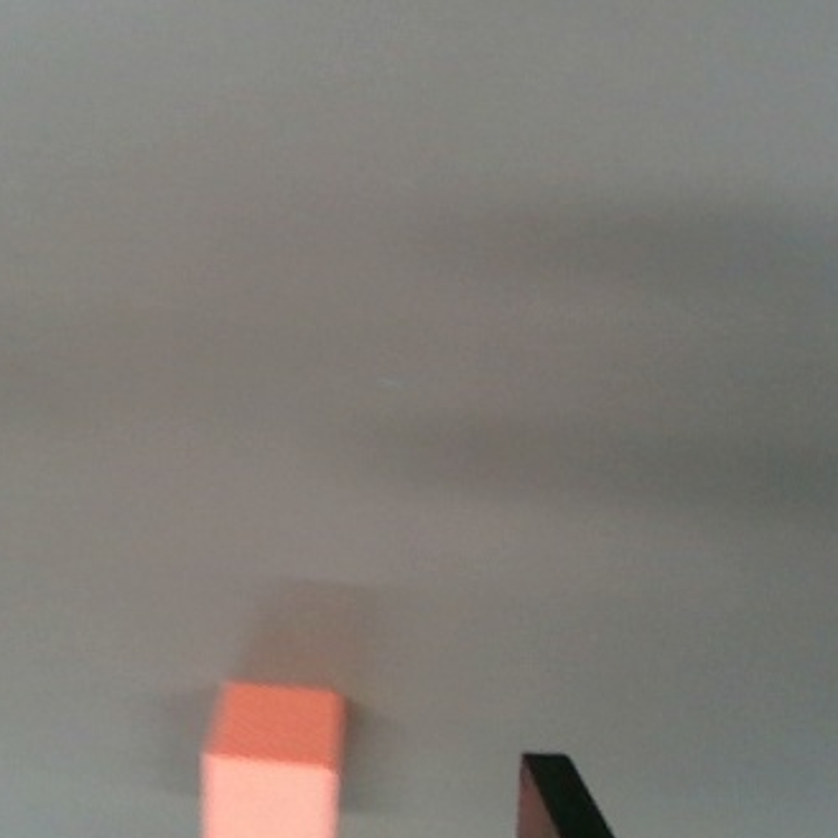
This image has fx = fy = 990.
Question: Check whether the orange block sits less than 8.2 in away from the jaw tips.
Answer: No

